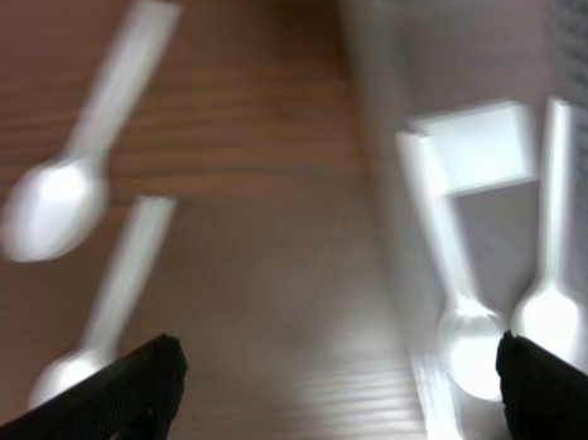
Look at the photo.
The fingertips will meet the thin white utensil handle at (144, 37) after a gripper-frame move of 0.110 m left, 0.061 m up and 0.184 m forward.
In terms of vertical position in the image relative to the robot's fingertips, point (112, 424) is further down.
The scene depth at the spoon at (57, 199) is 0.235 m.
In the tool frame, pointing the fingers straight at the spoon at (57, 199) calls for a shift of 0.161 m left and 0.024 m down.
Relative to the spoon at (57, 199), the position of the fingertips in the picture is lower.
